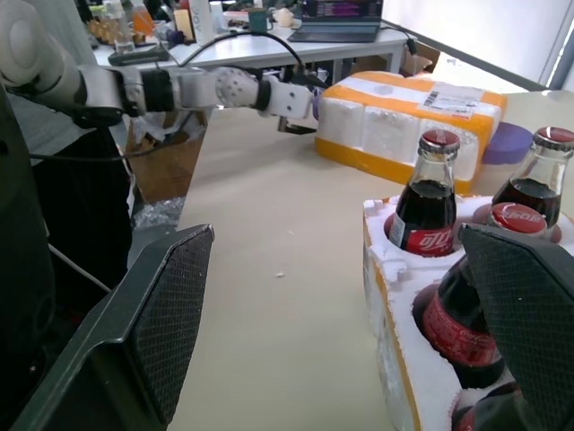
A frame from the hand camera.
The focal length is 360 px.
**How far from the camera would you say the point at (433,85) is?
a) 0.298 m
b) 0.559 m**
b

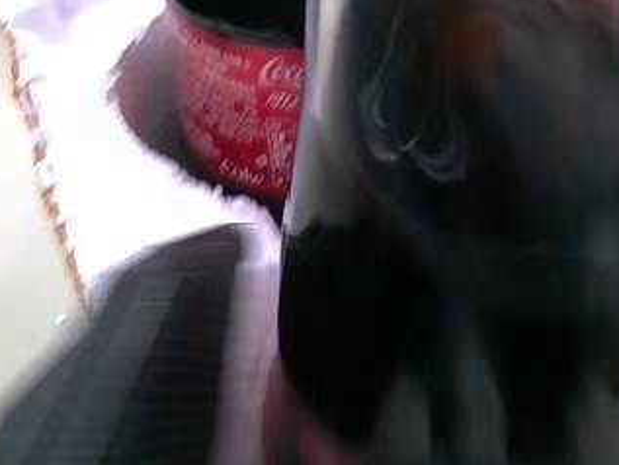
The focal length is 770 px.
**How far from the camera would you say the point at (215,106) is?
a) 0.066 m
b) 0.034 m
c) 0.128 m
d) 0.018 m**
c

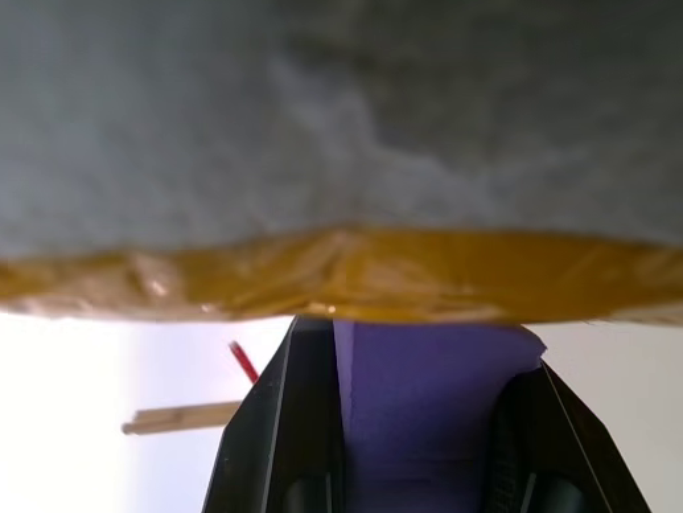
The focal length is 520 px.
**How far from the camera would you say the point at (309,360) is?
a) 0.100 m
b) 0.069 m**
b

